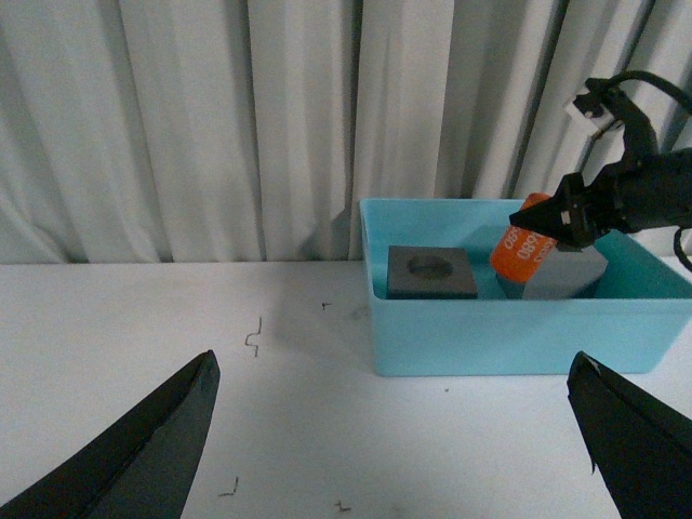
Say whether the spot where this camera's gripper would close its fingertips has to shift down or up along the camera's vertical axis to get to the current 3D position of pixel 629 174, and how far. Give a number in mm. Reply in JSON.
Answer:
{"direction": "up", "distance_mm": 86}

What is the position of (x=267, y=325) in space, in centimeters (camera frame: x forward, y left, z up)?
(51.4, 9.3, -7.2)

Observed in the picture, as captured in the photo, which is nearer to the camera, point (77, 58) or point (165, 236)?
point (77, 58)

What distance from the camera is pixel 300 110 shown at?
0.507 meters

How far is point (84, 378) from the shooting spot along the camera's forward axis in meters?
0.442

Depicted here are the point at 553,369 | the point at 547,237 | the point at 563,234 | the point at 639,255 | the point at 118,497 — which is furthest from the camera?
the point at 639,255

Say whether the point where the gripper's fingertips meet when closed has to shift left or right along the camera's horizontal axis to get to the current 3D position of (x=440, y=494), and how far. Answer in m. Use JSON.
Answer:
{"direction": "right", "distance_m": 0.066}

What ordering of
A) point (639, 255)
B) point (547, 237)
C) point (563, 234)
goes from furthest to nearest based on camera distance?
point (639, 255) > point (547, 237) > point (563, 234)

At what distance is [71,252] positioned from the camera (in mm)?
626

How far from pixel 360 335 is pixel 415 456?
0.534 feet

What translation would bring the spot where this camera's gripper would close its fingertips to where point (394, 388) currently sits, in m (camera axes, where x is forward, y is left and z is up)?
(0.333, -0.040, -0.102)

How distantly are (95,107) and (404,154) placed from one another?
0.368 metres

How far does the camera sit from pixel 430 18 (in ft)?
1.499

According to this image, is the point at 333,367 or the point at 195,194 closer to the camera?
the point at 333,367

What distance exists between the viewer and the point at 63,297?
555 mm

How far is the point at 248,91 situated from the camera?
1.648 ft

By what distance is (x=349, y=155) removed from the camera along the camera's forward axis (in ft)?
1.813

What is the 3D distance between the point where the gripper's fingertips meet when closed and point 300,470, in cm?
29.8

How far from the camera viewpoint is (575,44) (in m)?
0.493

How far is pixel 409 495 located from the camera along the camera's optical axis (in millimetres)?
339

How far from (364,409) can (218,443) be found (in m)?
0.135

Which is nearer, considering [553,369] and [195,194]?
[553,369]

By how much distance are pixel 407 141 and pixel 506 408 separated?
326 mm

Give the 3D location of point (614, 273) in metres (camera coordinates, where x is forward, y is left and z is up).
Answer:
(0.514, -0.323, -0.009)

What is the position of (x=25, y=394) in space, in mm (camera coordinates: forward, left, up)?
(424, 318, -127)

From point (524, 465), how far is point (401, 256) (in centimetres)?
23.4

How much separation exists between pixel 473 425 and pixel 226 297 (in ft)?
1.101
